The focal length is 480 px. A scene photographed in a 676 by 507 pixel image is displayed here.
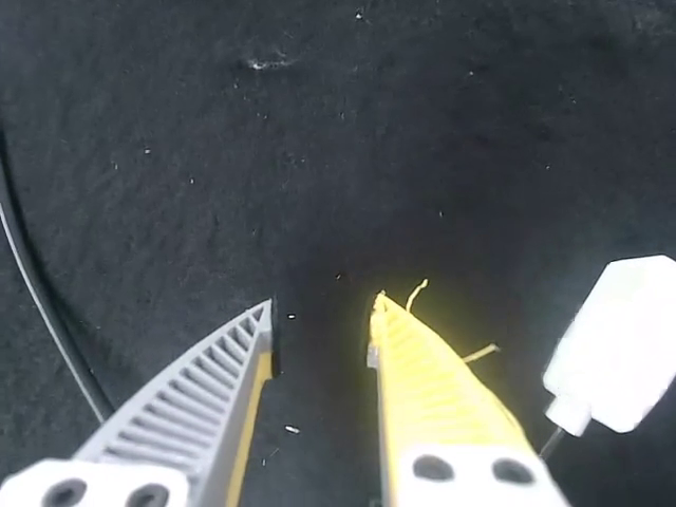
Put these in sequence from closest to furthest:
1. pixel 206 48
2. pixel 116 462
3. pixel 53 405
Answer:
pixel 116 462 → pixel 53 405 → pixel 206 48

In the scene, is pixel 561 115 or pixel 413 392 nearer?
pixel 413 392

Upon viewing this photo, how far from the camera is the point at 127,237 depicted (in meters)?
0.155

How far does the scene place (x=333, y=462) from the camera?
147 mm

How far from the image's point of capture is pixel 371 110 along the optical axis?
16.6 centimetres

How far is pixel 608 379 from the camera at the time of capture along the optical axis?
0.136 metres

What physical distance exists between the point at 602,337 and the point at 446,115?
0.282 ft

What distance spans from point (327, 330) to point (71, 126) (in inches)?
4.25

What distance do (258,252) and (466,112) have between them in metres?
0.087

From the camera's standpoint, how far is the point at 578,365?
0.477 ft

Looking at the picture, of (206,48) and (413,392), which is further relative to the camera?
(206,48)

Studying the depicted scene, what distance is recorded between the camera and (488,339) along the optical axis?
0.155 metres

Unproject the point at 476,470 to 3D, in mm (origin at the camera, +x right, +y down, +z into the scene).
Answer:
(23, 34, 74)

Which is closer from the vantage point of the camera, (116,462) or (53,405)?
(116,462)

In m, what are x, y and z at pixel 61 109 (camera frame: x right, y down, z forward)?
(-0.088, -0.046, 0.161)

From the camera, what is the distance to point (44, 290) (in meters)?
0.150

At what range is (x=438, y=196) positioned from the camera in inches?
6.38

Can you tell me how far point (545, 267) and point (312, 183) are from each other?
0.082 meters

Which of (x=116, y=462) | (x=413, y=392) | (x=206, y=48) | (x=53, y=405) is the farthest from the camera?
(x=206, y=48)

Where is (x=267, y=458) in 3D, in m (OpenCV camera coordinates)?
(-0.018, 0.064, 0.147)

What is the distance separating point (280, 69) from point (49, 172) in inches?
3.29

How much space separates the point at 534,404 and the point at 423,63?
0.392ft

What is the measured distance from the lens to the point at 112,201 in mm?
156
